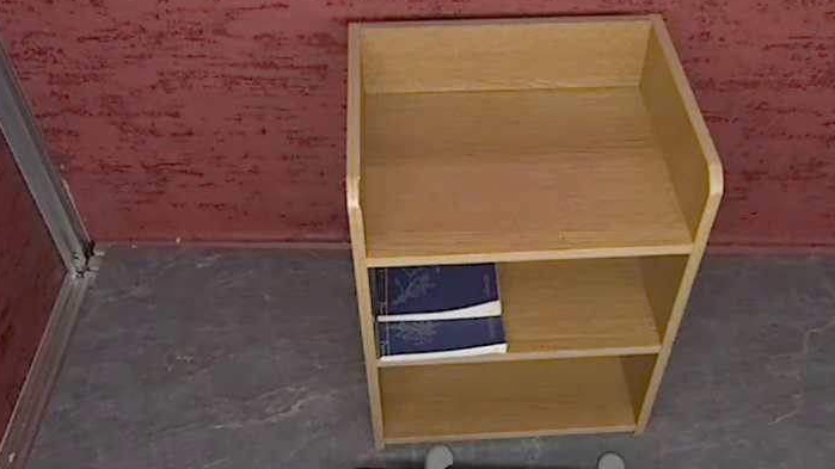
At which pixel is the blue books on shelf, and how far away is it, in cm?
(421, 314), 90.4 cm
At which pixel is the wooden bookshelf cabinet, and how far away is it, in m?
(532, 197), 0.830 m
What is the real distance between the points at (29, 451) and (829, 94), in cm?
106.7
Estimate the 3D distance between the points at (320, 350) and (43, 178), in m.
0.441
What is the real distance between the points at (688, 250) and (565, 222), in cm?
11.6
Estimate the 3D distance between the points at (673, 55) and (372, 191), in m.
0.325
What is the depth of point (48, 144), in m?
1.119
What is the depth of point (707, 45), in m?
1.018
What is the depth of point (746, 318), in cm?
116.5
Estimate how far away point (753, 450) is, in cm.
102.9
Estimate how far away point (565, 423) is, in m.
1.023
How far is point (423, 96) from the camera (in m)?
0.925
